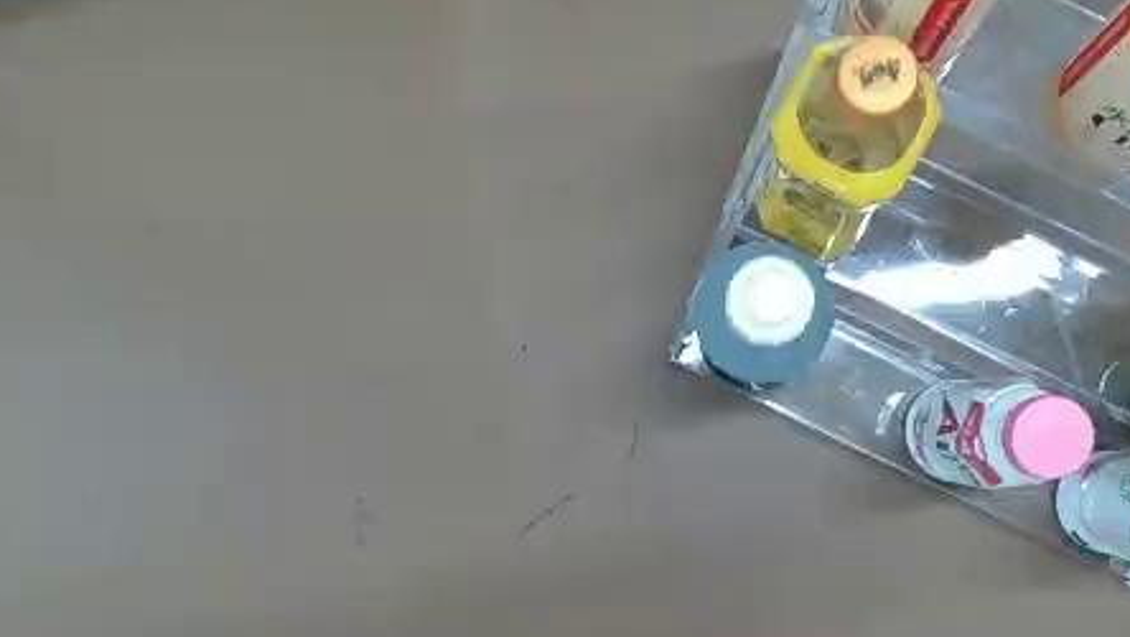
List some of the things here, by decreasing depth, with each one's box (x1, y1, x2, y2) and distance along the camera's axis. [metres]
1. white bottle pink cap: [1003, 395, 1094, 479]; 0.456 m
2. yellow bottle: [758, 36, 939, 260]; 0.366 m

